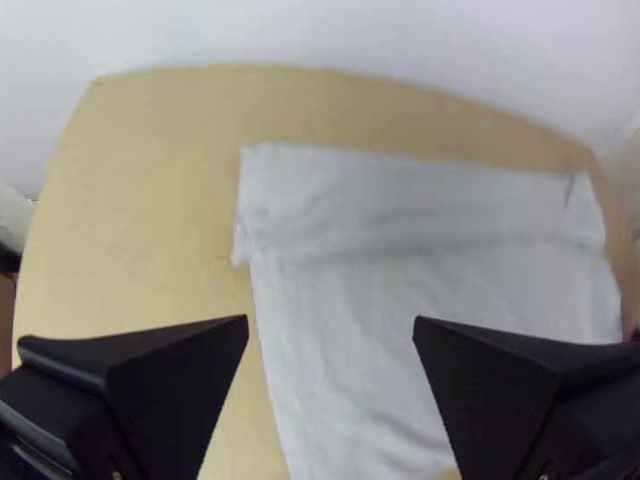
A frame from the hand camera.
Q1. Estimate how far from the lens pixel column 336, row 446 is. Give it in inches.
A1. About 9.1 inches

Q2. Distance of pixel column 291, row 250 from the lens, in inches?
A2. About 12.0 inches

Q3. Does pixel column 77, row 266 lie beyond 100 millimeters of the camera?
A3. Yes

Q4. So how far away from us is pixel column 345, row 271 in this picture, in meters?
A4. About 0.308 meters

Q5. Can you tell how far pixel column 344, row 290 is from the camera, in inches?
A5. About 11.8 inches

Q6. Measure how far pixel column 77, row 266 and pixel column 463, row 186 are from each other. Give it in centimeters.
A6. About 49.2 centimeters

